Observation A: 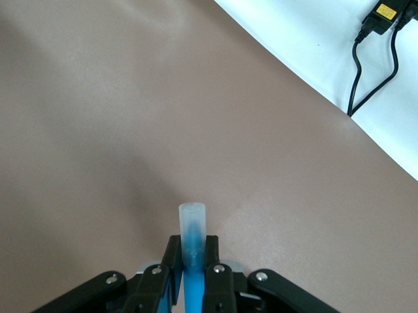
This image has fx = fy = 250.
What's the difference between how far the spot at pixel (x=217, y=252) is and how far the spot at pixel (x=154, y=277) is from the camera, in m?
0.027 m

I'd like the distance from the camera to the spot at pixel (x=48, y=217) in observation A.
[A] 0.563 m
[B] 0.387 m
B

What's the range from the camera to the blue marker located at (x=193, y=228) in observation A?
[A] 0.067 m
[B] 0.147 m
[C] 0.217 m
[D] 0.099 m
B

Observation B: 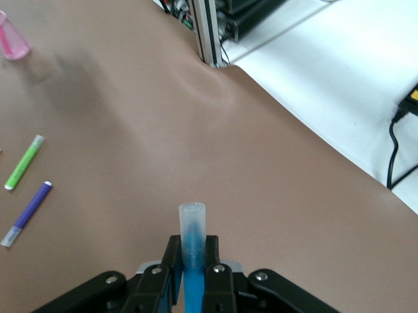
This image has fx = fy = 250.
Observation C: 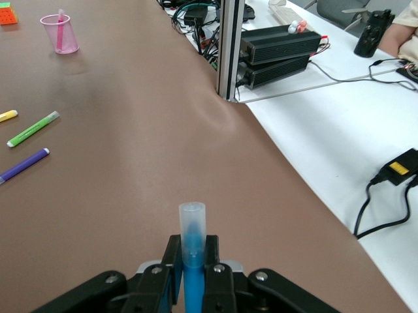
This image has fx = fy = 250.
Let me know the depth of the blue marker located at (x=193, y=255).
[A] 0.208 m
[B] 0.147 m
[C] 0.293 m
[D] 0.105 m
B

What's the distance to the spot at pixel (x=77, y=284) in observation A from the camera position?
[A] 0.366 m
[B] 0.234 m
A

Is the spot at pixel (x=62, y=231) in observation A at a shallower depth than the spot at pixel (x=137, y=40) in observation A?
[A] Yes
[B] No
A

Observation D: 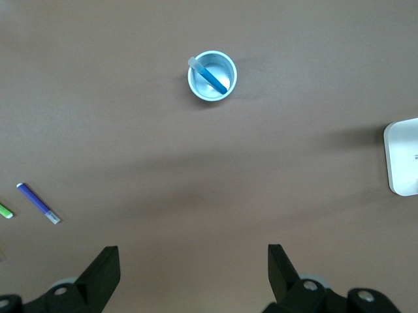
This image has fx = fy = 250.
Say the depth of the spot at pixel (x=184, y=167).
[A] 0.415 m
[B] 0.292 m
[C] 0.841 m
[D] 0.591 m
D

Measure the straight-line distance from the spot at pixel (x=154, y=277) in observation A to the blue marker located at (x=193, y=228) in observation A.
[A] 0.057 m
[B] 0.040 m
B

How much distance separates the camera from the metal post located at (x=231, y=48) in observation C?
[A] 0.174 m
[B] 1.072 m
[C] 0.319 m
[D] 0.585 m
D

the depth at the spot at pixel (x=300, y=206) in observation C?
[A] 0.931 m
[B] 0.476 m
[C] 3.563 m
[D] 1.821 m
B

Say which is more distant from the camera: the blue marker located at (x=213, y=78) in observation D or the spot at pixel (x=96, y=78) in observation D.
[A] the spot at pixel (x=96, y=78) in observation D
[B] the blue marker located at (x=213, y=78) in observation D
A

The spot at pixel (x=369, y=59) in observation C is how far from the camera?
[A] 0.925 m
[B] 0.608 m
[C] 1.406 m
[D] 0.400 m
A

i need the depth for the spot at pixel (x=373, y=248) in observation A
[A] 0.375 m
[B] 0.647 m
A

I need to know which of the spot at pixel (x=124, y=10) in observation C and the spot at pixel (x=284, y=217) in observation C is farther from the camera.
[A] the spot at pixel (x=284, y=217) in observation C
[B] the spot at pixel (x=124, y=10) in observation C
B

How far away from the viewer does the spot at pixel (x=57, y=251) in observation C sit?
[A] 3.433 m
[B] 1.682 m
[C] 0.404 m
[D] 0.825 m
C

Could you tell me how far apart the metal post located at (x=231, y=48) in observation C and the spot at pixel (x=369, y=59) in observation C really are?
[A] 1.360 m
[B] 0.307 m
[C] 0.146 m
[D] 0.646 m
D

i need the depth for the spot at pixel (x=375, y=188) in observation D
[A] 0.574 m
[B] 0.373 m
A

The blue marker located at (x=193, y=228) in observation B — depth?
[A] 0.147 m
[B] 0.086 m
A

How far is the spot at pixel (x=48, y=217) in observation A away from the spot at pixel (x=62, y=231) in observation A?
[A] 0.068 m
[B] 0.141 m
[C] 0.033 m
C

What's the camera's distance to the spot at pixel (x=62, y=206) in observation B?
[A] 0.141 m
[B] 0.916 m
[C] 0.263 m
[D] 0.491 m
D

